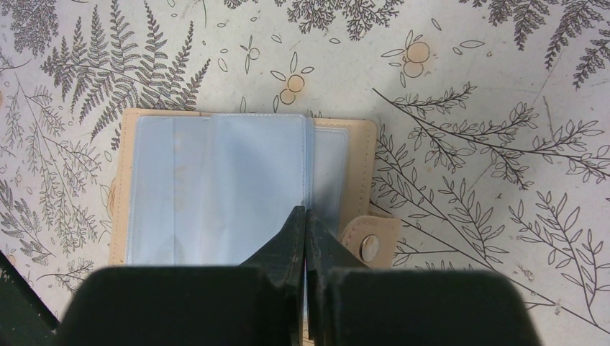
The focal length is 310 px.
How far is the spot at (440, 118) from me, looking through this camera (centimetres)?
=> 13.8 cm.
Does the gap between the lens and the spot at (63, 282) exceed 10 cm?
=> Yep.
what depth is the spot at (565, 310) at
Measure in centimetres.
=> 12.1 cm.
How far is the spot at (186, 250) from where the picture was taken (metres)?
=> 0.176 m.
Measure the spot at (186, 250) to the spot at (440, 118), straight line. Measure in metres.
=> 0.150 m.
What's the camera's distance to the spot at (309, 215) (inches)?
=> 5.1 in.
